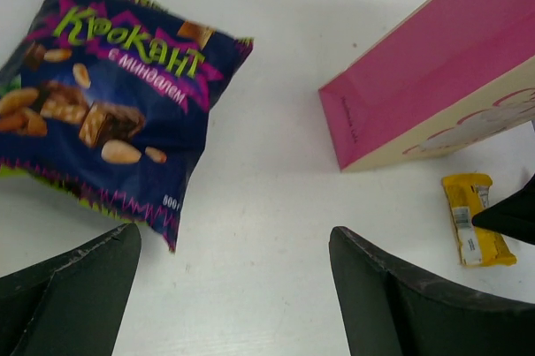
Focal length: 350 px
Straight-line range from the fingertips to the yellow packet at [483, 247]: 44.0 centimetres.
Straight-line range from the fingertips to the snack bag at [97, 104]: 17.1 centimetres.
